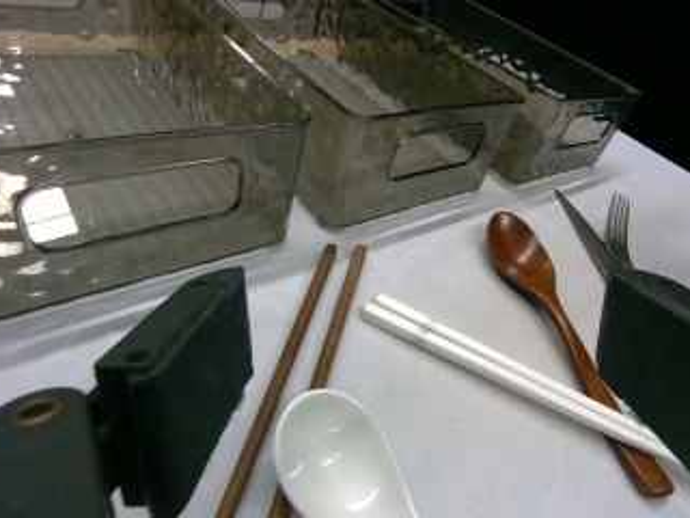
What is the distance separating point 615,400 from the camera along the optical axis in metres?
0.224

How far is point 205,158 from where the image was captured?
0.656 feet

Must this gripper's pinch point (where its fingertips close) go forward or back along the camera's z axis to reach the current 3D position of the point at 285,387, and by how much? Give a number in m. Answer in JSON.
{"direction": "forward", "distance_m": 0.090}

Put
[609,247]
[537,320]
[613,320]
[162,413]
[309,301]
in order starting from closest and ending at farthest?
[162,413], [613,320], [309,301], [537,320], [609,247]

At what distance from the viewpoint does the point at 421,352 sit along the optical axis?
231 millimetres

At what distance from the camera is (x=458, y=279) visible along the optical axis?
277 mm

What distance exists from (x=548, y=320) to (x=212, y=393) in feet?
0.772

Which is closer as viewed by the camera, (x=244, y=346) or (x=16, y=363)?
(x=244, y=346)

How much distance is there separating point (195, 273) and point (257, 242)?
0.035 m

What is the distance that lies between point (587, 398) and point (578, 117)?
9.15 inches

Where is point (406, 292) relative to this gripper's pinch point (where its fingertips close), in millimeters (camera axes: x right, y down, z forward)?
(15, 11, 148)

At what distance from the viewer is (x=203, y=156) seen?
0.199 m

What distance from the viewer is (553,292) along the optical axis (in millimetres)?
267

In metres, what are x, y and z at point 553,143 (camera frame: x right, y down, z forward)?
(0.166, -0.092, 0.359)

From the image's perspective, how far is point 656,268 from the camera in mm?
335

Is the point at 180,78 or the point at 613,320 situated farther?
the point at 180,78

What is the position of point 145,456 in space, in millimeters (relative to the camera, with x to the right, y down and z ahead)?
(-27, 27, 66)

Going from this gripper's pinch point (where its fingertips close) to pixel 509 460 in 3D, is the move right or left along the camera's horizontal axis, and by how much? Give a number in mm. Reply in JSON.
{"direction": "right", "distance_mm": 51}

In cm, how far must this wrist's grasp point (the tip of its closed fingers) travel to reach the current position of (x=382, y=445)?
9.1

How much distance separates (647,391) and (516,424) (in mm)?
144

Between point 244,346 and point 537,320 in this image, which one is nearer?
point 244,346

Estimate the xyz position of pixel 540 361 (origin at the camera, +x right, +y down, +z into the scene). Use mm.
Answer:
(105, 55, 241)

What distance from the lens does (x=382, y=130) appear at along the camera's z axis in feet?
0.807

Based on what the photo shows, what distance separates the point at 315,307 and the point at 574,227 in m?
0.230

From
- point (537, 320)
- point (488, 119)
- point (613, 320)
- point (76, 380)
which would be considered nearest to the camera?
point (613, 320)

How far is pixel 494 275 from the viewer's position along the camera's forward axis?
0.945 ft

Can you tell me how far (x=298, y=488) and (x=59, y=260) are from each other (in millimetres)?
128
